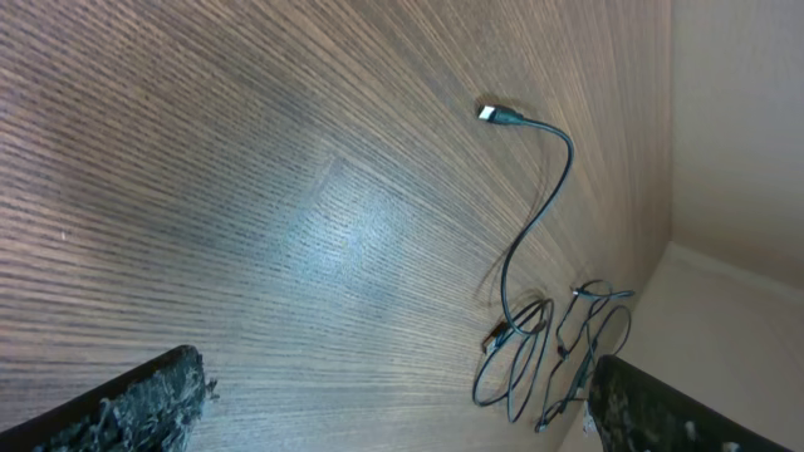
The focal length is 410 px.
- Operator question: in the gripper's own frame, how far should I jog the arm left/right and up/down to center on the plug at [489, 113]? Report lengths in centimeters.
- You'd move 4.7 cm right and 3.1 cm up.
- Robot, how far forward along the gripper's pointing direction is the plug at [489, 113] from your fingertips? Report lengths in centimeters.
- The plug at [489, 113] is 15.3 cm ahead.
